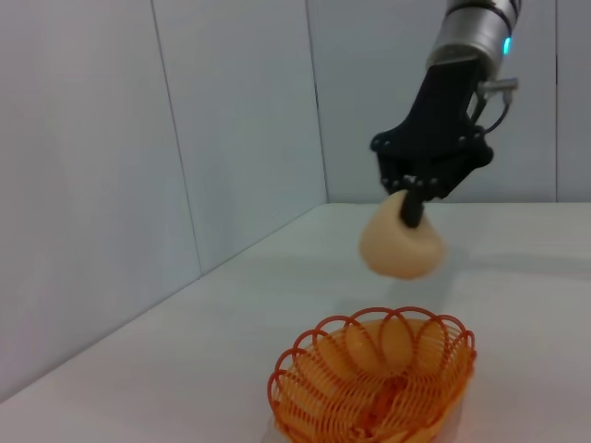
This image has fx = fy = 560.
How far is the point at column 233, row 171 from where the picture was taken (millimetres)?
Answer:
764 millimetres.
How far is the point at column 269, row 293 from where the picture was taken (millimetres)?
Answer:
658 millimetres.
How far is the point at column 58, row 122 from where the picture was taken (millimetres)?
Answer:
529 millimetres.
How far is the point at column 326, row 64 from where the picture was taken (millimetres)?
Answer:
931 millimetres.
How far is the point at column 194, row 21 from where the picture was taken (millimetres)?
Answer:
682 millimetres.
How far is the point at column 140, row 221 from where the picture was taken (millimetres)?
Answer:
624 millimetres.
